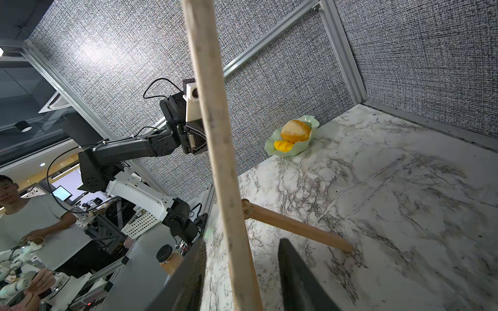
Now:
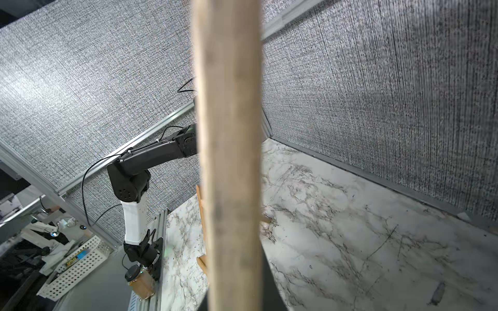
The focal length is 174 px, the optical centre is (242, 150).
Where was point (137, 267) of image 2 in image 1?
[169, 249]
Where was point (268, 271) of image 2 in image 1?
on the gripper
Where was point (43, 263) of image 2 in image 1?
hidden
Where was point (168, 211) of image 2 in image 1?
hidden
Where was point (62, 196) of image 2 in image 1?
hidden
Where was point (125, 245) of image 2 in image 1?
[164, 217]
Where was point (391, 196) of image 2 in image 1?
out of view
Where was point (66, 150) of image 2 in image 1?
[128, 112]
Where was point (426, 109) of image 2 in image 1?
out of view
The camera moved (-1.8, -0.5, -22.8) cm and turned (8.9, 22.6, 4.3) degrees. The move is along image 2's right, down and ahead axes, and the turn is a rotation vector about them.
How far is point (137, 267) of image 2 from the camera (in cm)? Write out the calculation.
Match in image 1: (169, 249)
Lens distortion: small, but non-square pixels can throw off triangulation
Depth: about 57.6 cm
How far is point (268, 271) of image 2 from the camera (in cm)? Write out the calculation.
Match in image 1: it moves with the camera, so can't triangulate
Depth: about 7.0 cm
